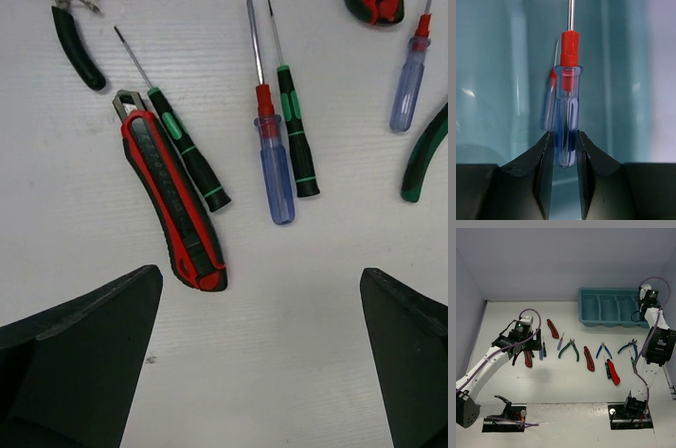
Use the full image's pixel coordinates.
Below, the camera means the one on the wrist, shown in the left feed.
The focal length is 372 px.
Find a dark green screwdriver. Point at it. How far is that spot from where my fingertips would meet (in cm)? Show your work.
Where the fingertips would meet: at (259, 275), depth ≈ 14.9 cm
Dark green screwdriver: at (191, 156), depth ≈ 26.7 cm
Ahead = object depth − fingertip depth = 26.7 − 14.9 = 11.8 cm
Right of the fingertips ≈ -5.4 cm
Down from the fingertips ≈ -7.2 cm
Straight-line distance = √(ahead² + right² + down²) = √(11.8² + (-5.4)² + (-7.2)²) = 14.8 cm
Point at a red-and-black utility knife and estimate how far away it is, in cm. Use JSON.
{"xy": [172, 203], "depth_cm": 27.1}
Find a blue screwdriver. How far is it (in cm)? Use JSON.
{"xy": [275, 166], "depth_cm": 27.4}
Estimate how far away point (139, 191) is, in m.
0.279
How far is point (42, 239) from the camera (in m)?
0.277
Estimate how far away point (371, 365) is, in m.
0.325
